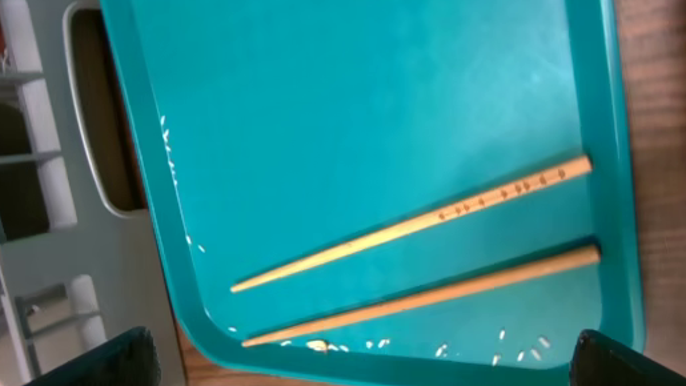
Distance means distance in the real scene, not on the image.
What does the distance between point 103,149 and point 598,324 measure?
339mm

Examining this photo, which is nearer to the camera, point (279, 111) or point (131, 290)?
point (279, 111)

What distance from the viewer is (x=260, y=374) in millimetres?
323

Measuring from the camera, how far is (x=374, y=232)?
0.805 ft

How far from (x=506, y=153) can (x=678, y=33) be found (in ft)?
0.262

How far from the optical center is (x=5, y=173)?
27.8 centimetres

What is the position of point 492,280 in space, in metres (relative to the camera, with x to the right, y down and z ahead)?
(0.076, 0.044, 0.215)

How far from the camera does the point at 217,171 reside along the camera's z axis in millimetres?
300

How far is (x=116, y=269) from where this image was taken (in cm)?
31.8

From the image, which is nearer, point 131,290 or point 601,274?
point 601,274

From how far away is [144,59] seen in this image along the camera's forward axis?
1.037ft

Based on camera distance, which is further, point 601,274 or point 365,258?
point 365,258

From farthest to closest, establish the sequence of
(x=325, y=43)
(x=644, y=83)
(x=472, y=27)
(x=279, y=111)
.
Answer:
(x=279, y=111), (x=325, y=43), (x=472, y=27), (x=644, y=83)

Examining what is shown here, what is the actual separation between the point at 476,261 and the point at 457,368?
0.203 ft

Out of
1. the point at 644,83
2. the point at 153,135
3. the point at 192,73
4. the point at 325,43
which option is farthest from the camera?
the point at 153,135

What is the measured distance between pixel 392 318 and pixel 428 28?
160 millimetres

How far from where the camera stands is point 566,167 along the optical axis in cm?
18.6

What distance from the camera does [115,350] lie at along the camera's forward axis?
0.082 m

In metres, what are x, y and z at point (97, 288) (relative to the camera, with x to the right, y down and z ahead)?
(-0.170, 0.066, 0.307)

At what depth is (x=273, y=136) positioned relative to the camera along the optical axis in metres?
0.270

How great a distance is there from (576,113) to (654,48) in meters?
0.037

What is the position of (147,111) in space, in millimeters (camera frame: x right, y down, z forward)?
(-141, -59, 318)

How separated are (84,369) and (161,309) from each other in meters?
0.289
